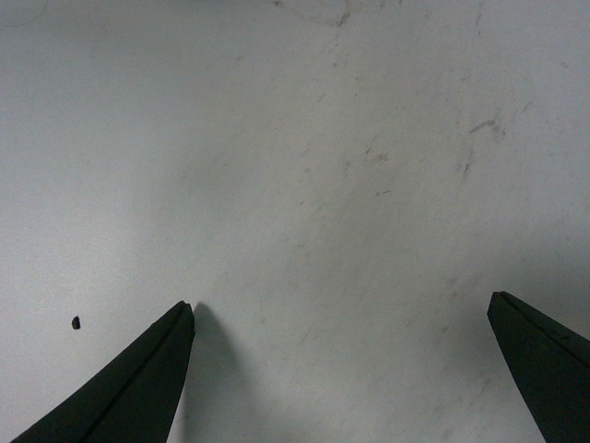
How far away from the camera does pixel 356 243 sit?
0.108 metres

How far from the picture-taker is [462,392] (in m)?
0.100

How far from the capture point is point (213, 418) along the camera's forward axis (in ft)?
0.319

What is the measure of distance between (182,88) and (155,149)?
22 millimetres

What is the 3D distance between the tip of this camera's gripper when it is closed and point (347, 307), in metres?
0.008

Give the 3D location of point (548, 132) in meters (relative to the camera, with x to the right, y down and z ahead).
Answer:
(0.082, -0.030, 0.117)

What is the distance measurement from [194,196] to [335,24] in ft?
0.245

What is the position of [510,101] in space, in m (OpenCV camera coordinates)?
(0.070, -0.041, 0.119)

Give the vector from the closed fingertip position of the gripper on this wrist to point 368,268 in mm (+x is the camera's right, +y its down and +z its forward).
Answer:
(13, -10, 6)

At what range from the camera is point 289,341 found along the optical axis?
102mm

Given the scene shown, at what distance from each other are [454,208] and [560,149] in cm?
4.2

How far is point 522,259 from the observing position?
0.108 meters

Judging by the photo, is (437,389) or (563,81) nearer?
(437,389)

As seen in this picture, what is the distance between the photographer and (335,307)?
0.341 feet

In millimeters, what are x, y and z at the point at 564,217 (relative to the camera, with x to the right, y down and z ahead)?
(82, -3, 111)

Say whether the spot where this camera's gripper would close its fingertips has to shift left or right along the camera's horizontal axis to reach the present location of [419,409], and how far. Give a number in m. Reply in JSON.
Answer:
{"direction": "right", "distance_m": 0.026}

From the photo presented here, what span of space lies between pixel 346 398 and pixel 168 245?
66 mm

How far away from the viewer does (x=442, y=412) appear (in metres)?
0.099

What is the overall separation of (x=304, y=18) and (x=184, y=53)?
0.042 metres

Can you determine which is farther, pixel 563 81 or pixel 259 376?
pixel 563 81

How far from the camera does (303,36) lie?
122mm

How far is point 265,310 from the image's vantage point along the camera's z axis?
0.103 m

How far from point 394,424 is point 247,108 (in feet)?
0.332

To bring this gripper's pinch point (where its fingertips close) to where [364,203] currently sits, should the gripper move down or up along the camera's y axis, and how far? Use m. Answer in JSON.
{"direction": "up", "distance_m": 0.029}
